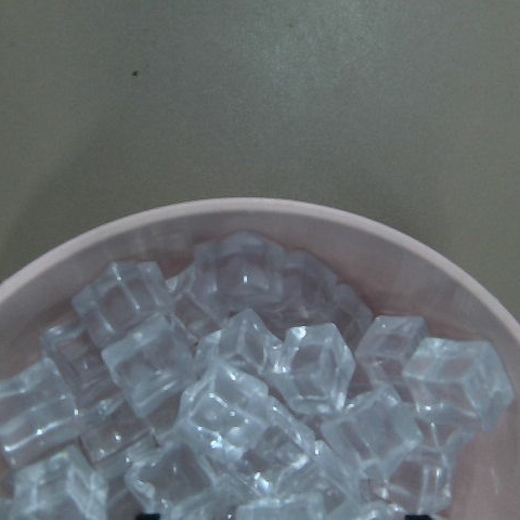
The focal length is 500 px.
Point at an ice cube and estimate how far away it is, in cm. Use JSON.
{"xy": [148, 363], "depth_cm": 16.8}
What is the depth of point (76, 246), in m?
0.128
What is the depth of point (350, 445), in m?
0.175
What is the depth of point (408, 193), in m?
0.237
